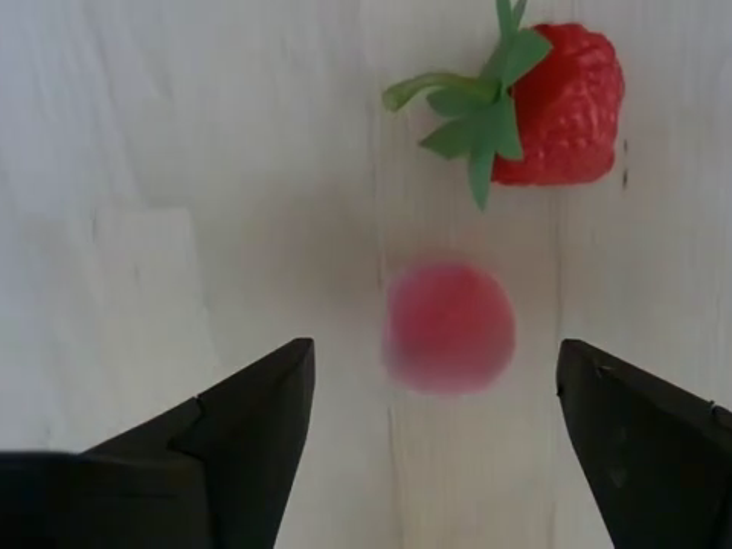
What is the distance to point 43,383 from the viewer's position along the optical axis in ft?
0.47

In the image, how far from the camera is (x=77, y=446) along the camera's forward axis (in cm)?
14.9

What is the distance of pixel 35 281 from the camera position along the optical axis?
0.14 metres

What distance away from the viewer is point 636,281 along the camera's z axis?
12.0 centimetres

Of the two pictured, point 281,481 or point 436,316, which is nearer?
point 281,481

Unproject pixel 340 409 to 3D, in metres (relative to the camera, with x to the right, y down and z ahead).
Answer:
(-0.007, 0.038, 0.137)

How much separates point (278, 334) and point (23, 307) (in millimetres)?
70

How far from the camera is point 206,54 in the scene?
0.12 m

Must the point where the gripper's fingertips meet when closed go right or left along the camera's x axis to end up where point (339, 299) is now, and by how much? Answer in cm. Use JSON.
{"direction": "left", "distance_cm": 2.3}

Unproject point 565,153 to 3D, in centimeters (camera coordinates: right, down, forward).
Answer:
(3.8, -2.3, 9.1)

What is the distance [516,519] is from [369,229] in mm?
96

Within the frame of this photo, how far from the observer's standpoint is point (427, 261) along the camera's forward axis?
0.406ft

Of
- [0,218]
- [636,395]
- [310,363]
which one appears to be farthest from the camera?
[0,218]

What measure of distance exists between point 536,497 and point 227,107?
0.13m

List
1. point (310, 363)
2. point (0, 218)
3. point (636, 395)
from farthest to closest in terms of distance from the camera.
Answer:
point (0, 218) > point (310, 363) > point (636, 395)

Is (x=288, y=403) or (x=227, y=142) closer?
(x=288, y=403)

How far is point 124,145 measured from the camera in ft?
0.41

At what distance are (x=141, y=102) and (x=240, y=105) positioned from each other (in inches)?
0.95

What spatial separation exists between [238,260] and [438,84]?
2.56 inches

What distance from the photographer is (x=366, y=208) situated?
0.400ft

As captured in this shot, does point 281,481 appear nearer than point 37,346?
Yes

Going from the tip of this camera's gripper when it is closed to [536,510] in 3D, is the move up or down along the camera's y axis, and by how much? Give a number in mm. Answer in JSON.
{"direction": "down", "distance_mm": 49}

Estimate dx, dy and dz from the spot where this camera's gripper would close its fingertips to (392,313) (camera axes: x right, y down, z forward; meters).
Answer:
(-0.009, -0.010, 0.015)

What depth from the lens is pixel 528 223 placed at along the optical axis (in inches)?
4.69

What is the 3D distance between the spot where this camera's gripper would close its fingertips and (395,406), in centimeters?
3.2

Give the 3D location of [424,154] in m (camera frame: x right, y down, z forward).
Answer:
(0.014, -0.029, 0.118)
